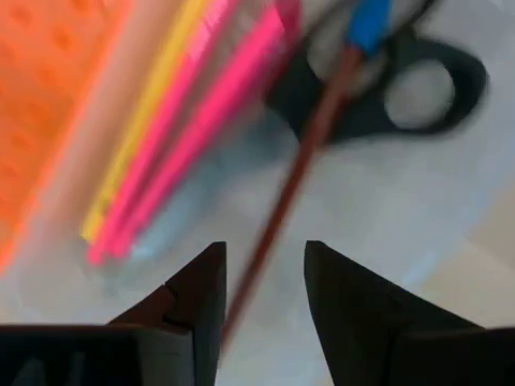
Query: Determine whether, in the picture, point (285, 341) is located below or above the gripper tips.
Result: below
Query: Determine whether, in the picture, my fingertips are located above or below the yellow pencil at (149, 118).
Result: below
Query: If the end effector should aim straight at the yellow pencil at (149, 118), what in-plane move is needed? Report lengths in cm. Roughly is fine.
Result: 4 centimetres to the left, then 4 centimetres up
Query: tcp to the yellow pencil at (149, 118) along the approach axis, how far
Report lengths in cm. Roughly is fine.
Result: approx. 3 centimetres
